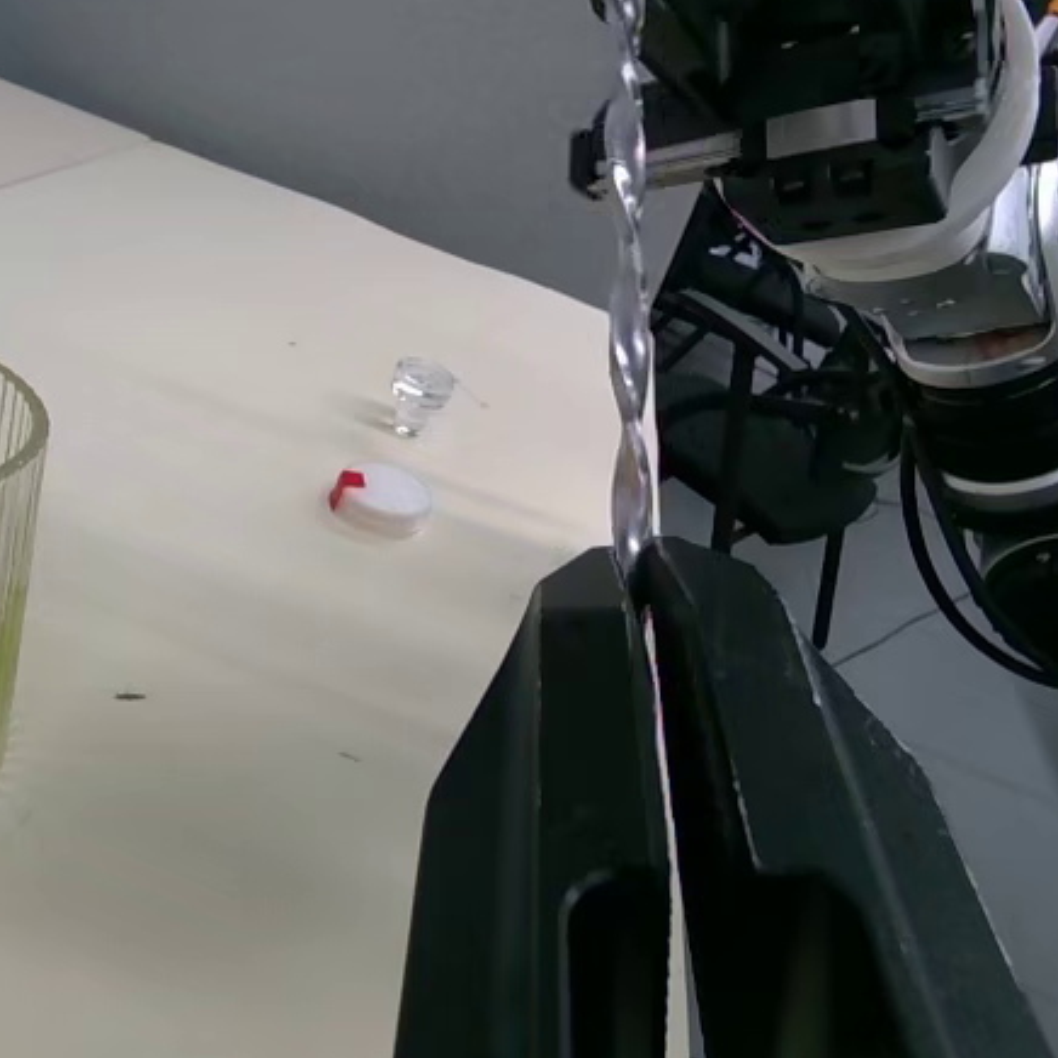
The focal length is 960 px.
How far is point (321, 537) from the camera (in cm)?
36.3
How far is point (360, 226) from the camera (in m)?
0.701
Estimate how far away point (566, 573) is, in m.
0.083
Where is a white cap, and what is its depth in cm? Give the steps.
Pixel: (379, 498)
Edge pixels: (338, 482), (428, 518)
Apparent size = √((428 − 338)² + (518 − 482)²) = 97 px
Real size ≈ 3.8 cm
Depth = focal length × real size ÷ apparent size = 960 × 3.8 ÷ 97 = 37.6 cm
